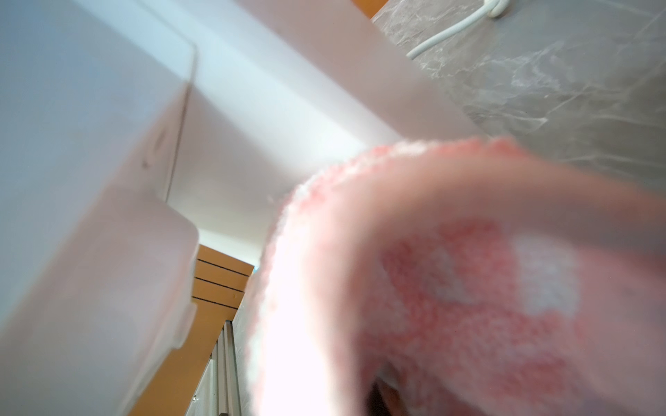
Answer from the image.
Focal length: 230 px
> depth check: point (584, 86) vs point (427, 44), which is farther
point (427, 44)
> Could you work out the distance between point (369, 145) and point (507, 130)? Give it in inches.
about 5.8 inches
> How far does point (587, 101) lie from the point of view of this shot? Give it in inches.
about 4.8 inches
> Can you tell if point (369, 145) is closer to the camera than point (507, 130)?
yes
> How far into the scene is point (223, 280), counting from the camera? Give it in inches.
about 20.7 inches
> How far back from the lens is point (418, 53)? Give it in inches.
about 11.5 inches
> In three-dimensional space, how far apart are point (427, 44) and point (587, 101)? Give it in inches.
about 8.1 inches
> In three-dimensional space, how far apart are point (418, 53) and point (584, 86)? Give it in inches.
about 8.0 inches
